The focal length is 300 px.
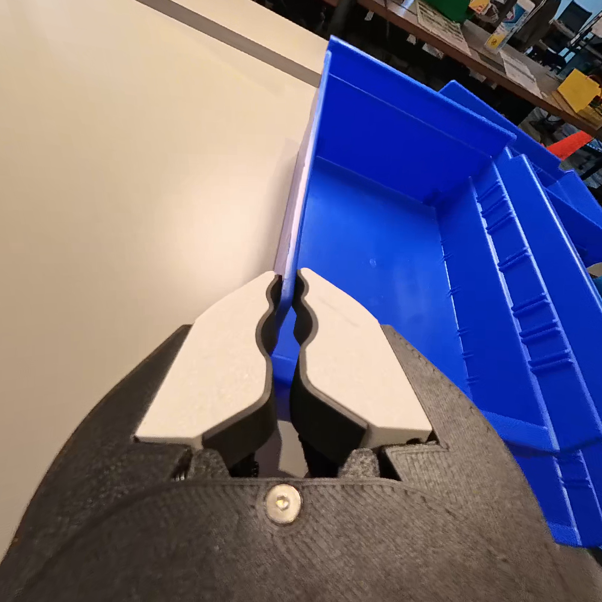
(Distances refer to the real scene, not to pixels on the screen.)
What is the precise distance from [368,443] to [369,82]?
1.099 feet

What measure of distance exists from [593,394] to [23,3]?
0.578 metres

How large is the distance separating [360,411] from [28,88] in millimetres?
353

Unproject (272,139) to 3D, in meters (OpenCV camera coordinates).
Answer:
(-0.033, -0.180, 0.332)

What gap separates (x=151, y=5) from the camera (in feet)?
1.203

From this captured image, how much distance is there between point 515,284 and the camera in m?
0.263

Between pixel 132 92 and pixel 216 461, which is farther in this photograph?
pixel 132 92

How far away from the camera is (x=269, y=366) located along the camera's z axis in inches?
3.18

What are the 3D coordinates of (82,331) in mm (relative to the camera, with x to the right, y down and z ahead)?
(-128, 18, 172)

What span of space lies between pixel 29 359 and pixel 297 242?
0.509ft

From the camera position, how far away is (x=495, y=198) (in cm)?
31.2

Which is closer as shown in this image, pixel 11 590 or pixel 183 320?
pixel 11 590

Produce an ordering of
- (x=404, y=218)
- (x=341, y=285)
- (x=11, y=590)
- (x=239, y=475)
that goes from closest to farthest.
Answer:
(x=11, y=590), (x=239, y=475), (x=341, y=285), (x=404, y=218)

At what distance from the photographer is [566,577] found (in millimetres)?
354

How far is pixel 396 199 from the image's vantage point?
0.365m

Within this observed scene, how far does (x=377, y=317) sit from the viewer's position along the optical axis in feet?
0.867

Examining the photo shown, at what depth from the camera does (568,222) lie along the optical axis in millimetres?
404
